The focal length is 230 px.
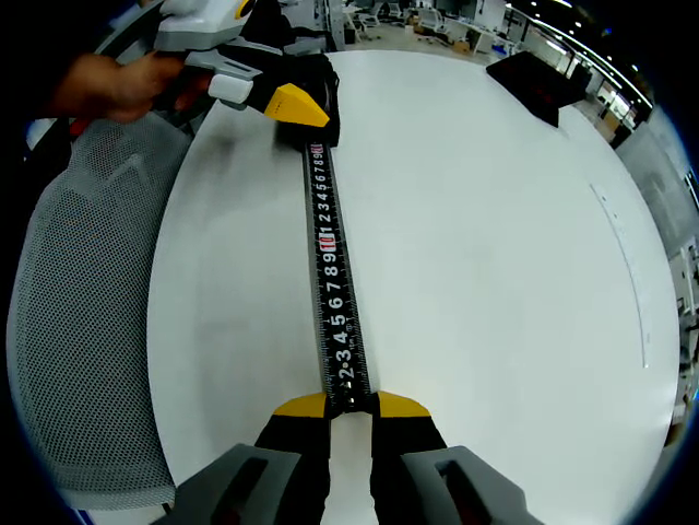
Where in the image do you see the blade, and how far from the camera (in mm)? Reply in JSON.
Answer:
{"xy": [329, 252], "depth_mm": 135}

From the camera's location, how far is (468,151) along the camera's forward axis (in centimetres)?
18.6

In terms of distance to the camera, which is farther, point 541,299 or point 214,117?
point 214,117

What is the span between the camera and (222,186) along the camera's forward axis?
0.605 ft

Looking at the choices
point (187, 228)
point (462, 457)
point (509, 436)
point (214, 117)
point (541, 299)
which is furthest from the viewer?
point (214, 117)

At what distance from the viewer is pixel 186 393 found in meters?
0.124

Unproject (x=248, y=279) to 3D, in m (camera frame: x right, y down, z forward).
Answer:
(-0.072, 0.001, 0.151)

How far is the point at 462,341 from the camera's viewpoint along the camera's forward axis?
0.435 ft

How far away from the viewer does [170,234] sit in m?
0.171

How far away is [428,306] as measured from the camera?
14.1 cm

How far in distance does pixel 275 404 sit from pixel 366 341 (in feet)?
0.230

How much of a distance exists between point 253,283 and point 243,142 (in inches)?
6.83

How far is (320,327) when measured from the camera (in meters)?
0.117

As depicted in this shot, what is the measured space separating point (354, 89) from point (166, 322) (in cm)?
33.4

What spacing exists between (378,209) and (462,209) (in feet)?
0.225

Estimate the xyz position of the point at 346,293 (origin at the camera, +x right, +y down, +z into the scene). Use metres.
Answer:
(-0.003, 0.009, 0.126)

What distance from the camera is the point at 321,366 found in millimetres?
131

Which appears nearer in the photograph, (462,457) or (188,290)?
(462,457)
